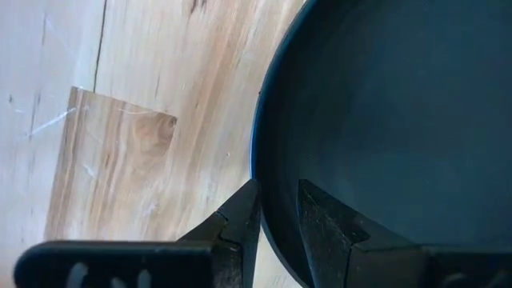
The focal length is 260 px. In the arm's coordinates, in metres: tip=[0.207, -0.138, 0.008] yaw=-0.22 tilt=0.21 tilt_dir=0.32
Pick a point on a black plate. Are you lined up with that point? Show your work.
Black plate: at (382, 121)
Where the gripper would land: (273, 179)
Error right in the picture ≈ 0.055 m
Error up in the picture ≈ 0.027 m
Picture right, in the arm's axes = (cos(yaw), sin(yaw)) = (cos(-0.22), sin(-0.22)) = (0.976, -0.218)
Picture up, in the arm's axes = (-sin(yaw), cos(yaw)) = (0.218, 0.976)
Move = error right · picture right + error up · picture up = 0.055 · (0.976, -0.218) + 0.027 · (0.218, 0.976) = (0.060, 0.014) m
Target = tip + move = (0.207, -0.138) + (0.060, 0.014) = (0.267, -0.124) m
Length of the move = √(0.060² + 0.014²) = 0.062 m
Lined up (within 0.02 m)? 0.062 ≥ 0.02, so no
